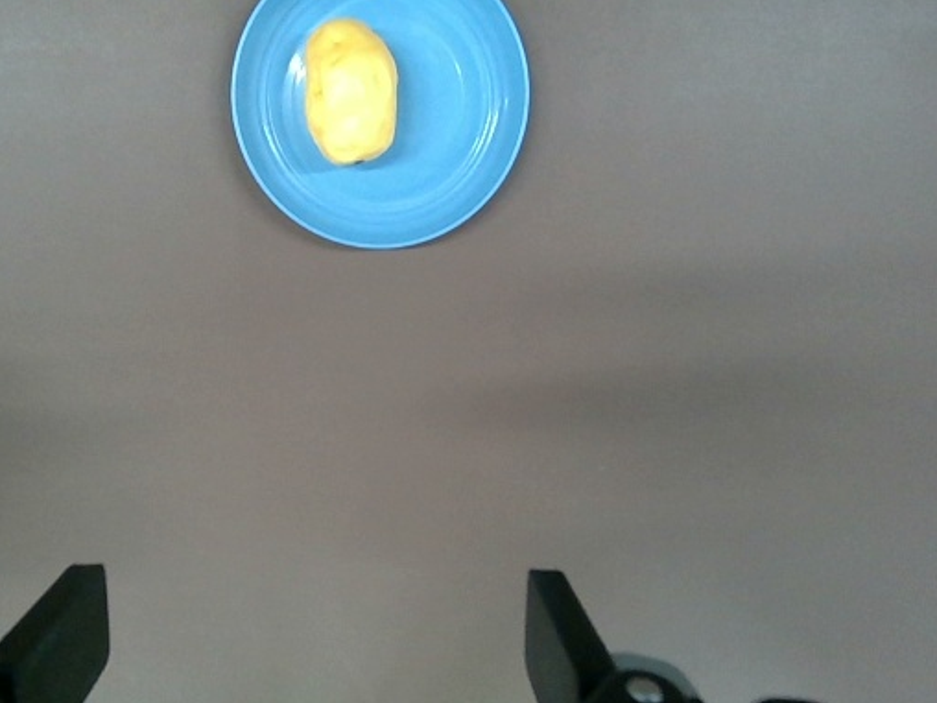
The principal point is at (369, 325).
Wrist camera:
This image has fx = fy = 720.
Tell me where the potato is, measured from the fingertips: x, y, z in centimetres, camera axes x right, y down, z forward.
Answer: [-0.1, -20.4, 28.6]
